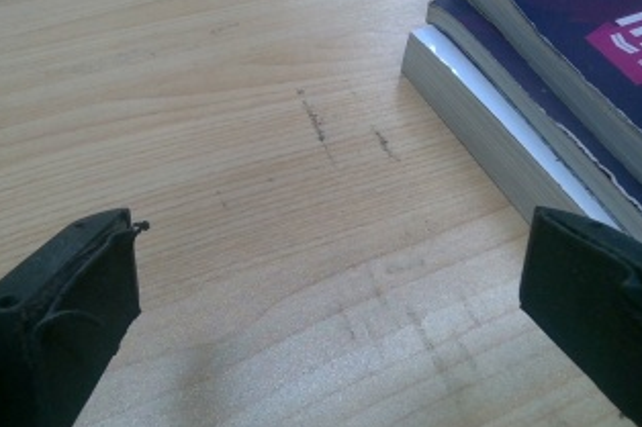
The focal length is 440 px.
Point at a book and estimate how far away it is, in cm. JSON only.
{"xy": [540, 180], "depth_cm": 13.4}
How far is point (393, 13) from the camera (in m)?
0.212
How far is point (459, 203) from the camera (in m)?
0.150
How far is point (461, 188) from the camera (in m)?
0.153
